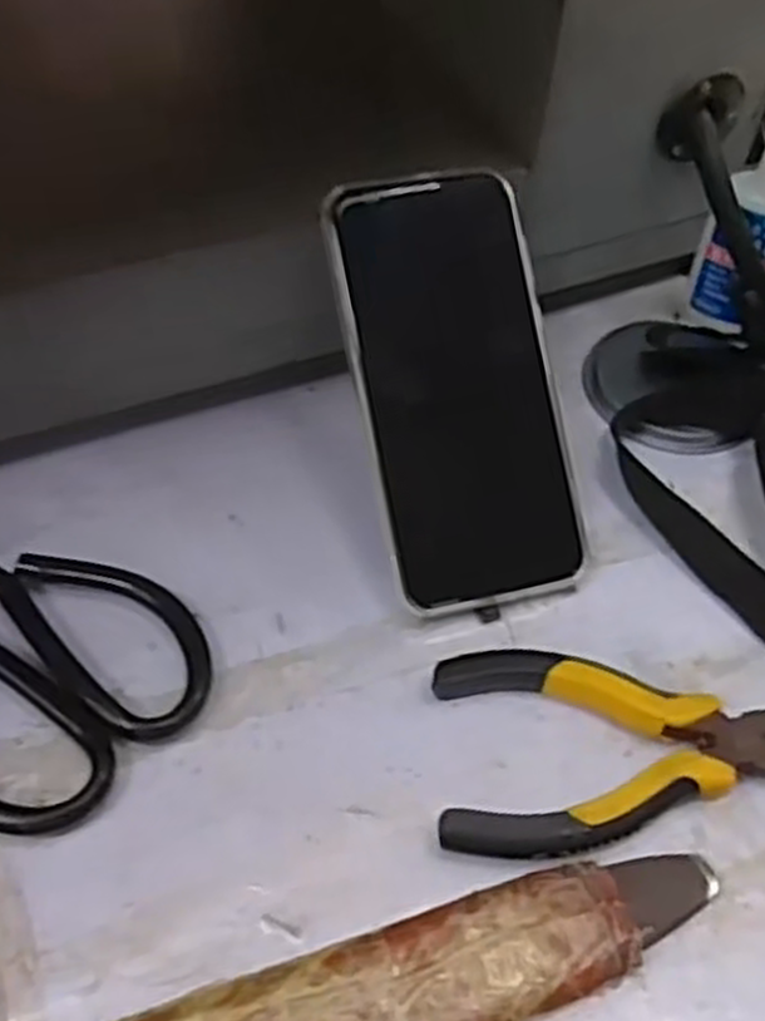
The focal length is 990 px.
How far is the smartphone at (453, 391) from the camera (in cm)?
38.0
